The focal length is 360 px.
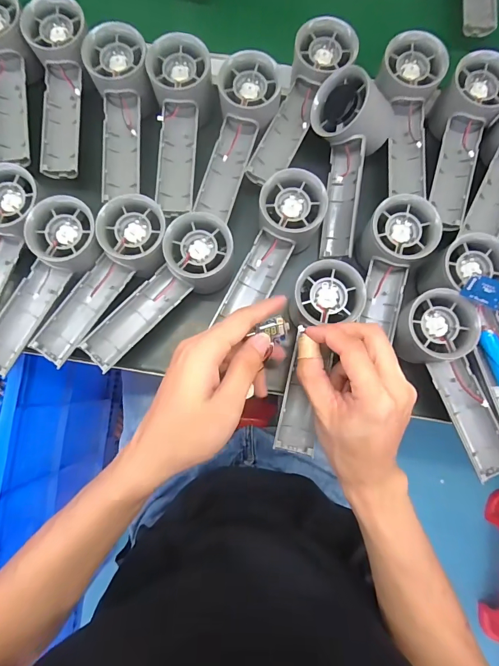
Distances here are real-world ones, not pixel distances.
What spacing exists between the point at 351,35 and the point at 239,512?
482 mm

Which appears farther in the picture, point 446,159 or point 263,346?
point 446,159

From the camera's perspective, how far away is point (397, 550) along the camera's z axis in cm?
27.9

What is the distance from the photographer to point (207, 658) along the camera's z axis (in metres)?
0.232

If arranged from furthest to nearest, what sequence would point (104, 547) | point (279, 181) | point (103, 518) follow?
point (279, 181), point (104, 547), point (103, 518)

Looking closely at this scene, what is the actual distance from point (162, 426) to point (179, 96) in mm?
295

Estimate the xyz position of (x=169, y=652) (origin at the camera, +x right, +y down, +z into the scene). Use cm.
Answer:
(-5.2, 20.8, 23.7)

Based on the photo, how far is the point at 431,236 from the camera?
30.8 cm

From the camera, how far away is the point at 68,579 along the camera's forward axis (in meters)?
0.267

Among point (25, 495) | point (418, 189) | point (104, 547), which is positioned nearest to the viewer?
point (104, 547)

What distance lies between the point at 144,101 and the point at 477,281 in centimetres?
33.8

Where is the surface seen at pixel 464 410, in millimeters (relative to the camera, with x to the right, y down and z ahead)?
(184, 66, 311)

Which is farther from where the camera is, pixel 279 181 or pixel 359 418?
pixel 279 181

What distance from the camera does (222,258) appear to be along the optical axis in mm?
303

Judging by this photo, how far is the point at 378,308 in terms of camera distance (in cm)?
32.7

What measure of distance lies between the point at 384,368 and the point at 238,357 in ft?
0.337

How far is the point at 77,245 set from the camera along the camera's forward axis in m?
0.308

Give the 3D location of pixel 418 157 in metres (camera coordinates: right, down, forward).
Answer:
(0.159, -0.165, 0.342)

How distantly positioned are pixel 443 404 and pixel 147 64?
392 millimetres

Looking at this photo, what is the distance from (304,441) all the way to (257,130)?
0.284 metres

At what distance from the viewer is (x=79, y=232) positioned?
1.028 ft

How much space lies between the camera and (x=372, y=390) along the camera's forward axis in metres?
0.241

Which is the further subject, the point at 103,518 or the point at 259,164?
the point at 259,164
